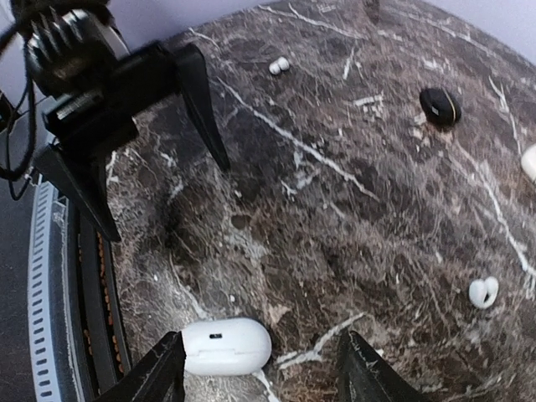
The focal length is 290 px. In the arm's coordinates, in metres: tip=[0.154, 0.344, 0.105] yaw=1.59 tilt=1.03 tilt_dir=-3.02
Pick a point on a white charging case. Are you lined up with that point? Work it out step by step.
White charging case: pixel (233, 347)
Going straight down, the gripper lands at: (286, 357)
Offset right in the picture ≈ -0.031 m
Offset up in the picture ≈ 0.006 m
Picture right, in the arm's axes = (cos(yaw), sin(yaw)) = (cos(1.59), sin(1.59)) = (-0.019, 1.000)
Picture up, in the arm's axes = (-sin(yaw), cos(yaw)) = (-1.000, -0.019)
Move = offset right × picture right + offset up × picture up = -0.031 × (-0.019, 1.000) + 0.006 × (-1.000, -0.019) = (-0.005, -0.031) m
Goal = tip + move = (0.154, 0.344) + (-0.005, -0.031) = (0.149, 0.313) m
Distance to move = √((-0.005)² + (-0.031)²) = 0.031 m
Lined up (within 0.02 m)? 0.031 ≥ 0.02, so no
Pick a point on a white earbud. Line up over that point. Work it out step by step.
White earbud: pixel (482, 291)
Going straight down, the gripper lands at: (286, 357)
Offset right in the picture ≈ 0.150 m
Offset up in the picture ≈ 0.024 m
Picture right, in the arm's axes = (cos(yaw), sin(yaw)) = (cos(1.59), sin(1.59)) = (-0.019, 1.000)
Picture up, in the arm's axes = (-sin(yaw), cos(yaw)) = (-1.000, -0.019)
Move = offset right × picture right + offset up × picture up = 0.150 × (-0.019, 1.000) + 0.024 × (-1.000, -0.019) = (-0.027, 0.150) m
Goal = tip + move = (0.154, 0.344) + (-0.027, 0.150) = (0.127, 0.494) m
Distance to move = √((-0.027)² + 0.150²) = 0.152 m
Already lined up (within 0.02 m)? 0.152 ≥ 0.02, so no
